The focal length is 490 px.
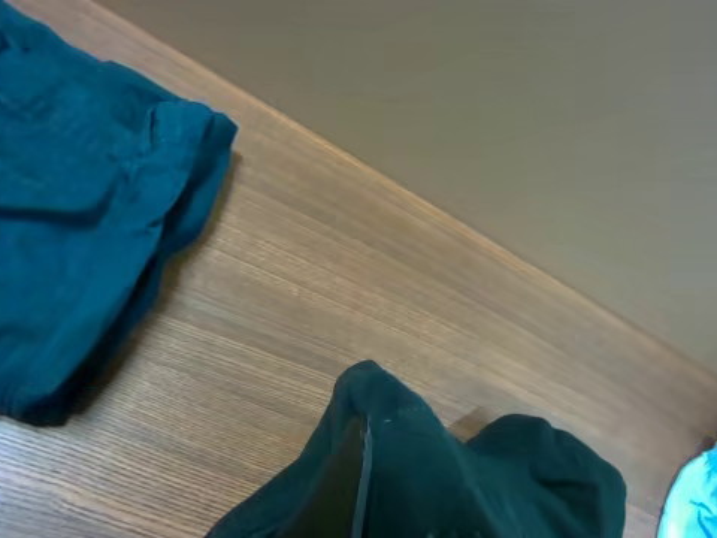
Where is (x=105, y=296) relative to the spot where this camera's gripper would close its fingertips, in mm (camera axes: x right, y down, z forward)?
(-156, -17, 204)

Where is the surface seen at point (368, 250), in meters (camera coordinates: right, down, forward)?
(0.010, -0.018, 0.478)

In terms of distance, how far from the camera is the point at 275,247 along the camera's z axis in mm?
432

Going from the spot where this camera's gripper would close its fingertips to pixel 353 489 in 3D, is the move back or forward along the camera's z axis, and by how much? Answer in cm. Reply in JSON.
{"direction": "back", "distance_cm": 2.9}

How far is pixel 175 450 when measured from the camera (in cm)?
32.9

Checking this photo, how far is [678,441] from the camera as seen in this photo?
567 millimetres

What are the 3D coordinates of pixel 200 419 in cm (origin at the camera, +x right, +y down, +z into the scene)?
(-11.0, 10.5, 34.4)

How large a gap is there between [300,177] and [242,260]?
11.5 cm

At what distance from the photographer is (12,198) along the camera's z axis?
0.29m

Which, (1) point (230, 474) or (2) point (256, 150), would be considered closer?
(1) point (230, 474)

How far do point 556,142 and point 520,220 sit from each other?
0.368ft

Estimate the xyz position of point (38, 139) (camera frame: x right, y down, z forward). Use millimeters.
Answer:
(-212, -86, 331)

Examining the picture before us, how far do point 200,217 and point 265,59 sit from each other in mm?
181

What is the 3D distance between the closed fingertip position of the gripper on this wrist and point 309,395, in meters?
0.30

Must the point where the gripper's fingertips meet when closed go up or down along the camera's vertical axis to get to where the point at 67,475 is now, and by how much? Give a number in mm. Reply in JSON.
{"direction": "down", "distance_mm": 90}

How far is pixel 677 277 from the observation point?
53.7 cm

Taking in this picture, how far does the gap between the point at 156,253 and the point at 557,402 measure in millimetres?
417

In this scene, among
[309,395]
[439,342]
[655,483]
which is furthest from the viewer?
[655,483]

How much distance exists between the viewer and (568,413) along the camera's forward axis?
0.50 meters

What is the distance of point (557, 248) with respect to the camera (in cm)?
55.4

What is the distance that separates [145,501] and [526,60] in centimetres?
42.5

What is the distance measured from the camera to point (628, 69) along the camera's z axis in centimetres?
37.1

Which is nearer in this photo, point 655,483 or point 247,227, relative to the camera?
point 247,227

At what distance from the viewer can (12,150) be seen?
1.029ft

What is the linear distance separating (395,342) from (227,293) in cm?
15.5

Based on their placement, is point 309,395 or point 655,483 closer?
point 309,395

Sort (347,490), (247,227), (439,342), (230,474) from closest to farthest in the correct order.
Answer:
1. (347,490)
2. (230,474)
3. (247,227)
4. (439,342)
